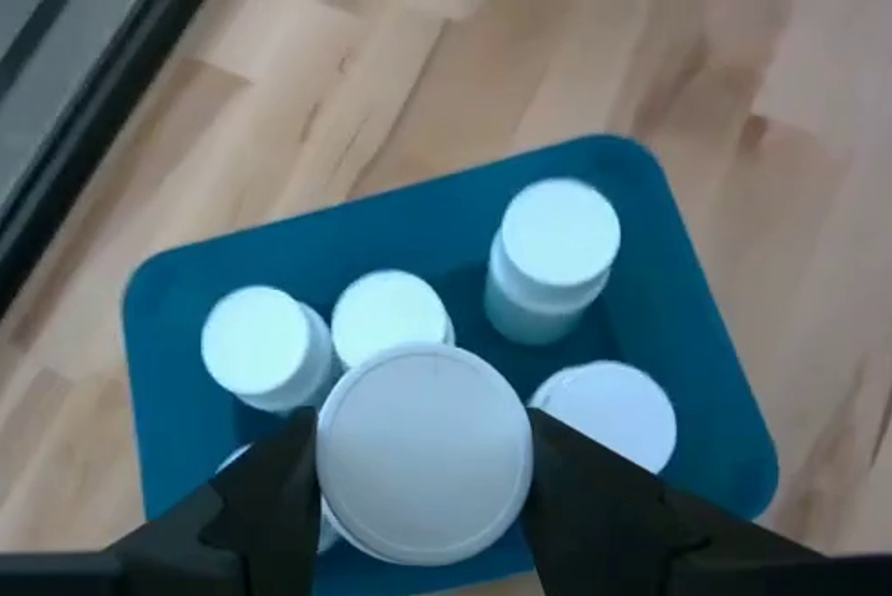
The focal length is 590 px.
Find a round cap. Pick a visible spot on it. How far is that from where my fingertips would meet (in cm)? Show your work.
Where the fingertips would meet: at (419, 434), depth ≈ 11.0 cm
Round cap: at (422, 444), depth ≈ 9.4 cm
Ahead = object depth − fingertip depth = 9.4 − 11.0 = -1.6 cm
Right of the fingertips ≈ -0.1 cm
Down from the fingertips ≈ -0.1 cm
Straight-line distance = √(ahead² + right² + down²) = √((-1.6)² + (-0.1)² + (-0.1)²) = 1.6 cm
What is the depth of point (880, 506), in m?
0.212
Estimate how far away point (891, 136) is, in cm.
24.3
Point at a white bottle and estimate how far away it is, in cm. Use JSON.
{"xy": [559, 234], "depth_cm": 18.0}
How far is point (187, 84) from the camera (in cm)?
30.4
